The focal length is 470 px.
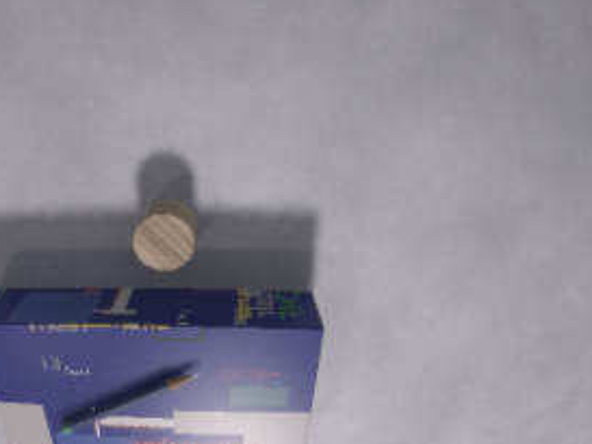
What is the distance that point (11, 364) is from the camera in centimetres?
20.1

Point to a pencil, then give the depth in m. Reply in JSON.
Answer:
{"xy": [124, 403], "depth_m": 0.209}

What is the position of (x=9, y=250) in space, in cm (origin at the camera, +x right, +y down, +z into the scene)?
(-15.2, 0.9, 22.3)

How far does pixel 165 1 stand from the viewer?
0.199 m

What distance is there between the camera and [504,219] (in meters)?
0.255

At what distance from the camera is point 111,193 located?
0.732 ft

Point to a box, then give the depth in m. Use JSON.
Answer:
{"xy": [144, 347], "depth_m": 0.208}

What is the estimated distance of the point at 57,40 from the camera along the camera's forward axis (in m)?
0.196

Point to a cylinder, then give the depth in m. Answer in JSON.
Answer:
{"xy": [165, 234], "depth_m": 0.211}

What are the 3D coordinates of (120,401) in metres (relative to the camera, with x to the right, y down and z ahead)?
(-0.087, 0.088, 0.211)

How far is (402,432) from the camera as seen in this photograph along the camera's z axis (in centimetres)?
29.7

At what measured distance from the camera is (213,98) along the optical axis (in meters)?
0.216

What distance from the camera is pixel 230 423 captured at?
229 millimetres
